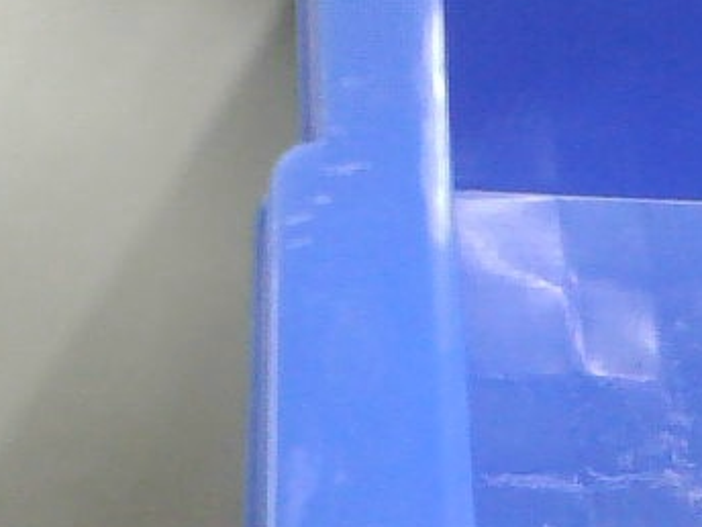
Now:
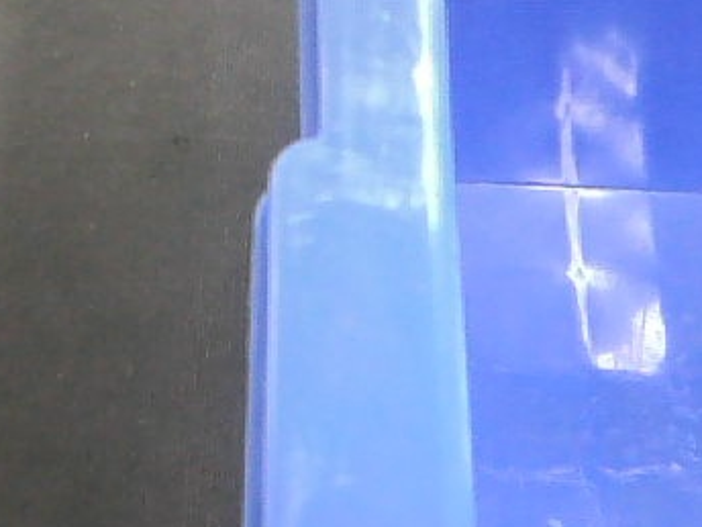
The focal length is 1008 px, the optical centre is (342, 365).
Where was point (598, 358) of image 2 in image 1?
[592, 365]
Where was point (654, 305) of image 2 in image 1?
[647, 312]
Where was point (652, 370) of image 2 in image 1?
[645, 377]
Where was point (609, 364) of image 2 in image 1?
[602, 371]
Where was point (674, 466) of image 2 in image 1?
[667, 472]
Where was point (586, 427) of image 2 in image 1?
[582, 432]
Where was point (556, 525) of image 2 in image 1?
out of view
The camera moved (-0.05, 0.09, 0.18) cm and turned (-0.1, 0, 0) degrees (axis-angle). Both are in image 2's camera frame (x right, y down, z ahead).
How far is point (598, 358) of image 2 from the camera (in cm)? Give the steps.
In image 1: (592, 365)
Lens distortion: small
Without the rotation = (592, 365) rotated by (0.1, 0, 0) degrees = (592, 363)
Parallax in x = 592 - 598 = -6 px, too small to triangulate
Depth ≈ 29.3 cm
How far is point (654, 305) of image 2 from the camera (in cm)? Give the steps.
In image 1: (647, 312)
Lens distortion: small
Without the rotation = (647, 312) rotated by (0.1, 0, 0) degrees = (647, 310)
Parallax in x = 647 - 654 = -7 px, too small to triangulate
Depth ≈ 30.5 cm
